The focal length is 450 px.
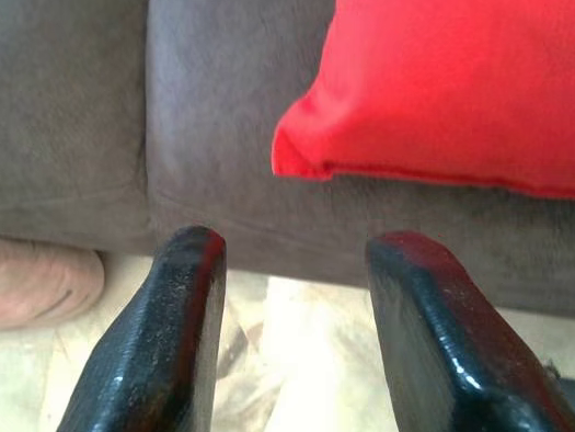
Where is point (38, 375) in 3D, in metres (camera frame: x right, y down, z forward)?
(-0.464, 0.298, 0.803)

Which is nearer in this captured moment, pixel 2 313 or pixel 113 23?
pixel 113 23

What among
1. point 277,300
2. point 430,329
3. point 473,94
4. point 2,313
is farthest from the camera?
point 277,300

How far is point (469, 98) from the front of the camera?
165mm

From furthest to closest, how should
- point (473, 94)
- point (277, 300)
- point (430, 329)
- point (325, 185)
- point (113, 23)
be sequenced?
point (277, 300) → point (113, 23) → point (325, 185) → point (473, 94) → point (430, 329)

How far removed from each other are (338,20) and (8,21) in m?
0.25

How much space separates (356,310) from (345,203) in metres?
0.43

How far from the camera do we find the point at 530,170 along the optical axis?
7.51 inches

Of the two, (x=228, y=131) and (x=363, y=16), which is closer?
(x=363, y=16)

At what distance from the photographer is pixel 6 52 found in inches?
11.66

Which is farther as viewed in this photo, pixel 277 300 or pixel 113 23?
pixel 277 300

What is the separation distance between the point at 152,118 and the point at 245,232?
0.313 ft

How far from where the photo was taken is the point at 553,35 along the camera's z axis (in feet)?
0.51

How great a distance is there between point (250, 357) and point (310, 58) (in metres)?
0.55

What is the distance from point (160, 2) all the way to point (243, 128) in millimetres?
103

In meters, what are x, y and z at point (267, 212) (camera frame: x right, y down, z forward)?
(-0.012, -0.002, 0.273)

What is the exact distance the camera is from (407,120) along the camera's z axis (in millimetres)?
173

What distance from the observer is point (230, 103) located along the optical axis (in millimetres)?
257

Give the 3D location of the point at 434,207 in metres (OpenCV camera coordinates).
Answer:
(0.079, -0.004, 0.242)

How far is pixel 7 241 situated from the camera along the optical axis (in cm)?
52.8

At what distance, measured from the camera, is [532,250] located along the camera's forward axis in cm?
24.1

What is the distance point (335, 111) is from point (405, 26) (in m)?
0.04

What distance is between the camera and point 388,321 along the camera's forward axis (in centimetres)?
8.8
